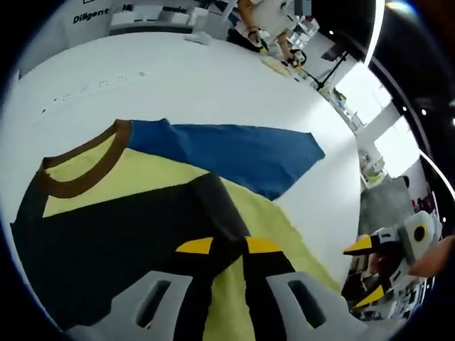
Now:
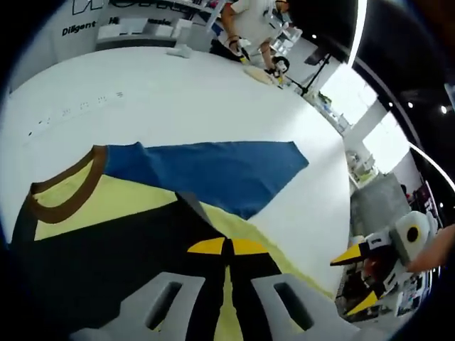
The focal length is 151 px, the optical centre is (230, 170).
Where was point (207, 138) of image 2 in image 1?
[231, 121]
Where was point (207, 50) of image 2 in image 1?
[225, 39]
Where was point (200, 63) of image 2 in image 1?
[220, 51]
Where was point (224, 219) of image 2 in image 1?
[250, 199]
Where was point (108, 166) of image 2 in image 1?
[132, 140]
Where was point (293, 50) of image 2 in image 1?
[310, 44]
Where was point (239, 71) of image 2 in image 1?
[257, 61]
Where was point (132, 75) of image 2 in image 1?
[153, 58]
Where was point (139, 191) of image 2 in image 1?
[165, 166]
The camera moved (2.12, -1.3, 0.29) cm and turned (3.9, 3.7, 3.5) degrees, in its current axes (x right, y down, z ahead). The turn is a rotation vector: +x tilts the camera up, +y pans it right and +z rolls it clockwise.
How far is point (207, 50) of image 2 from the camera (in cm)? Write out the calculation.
In image 1: (225, 39)
Lens distortion: too large to triangulate
Depth by eye ≈ 149.4 cm
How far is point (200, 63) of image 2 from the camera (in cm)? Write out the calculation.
In image 1: (220, 51)
Lens distortion: too large to triangulate
Depth by eye ≈ 56.8 cm
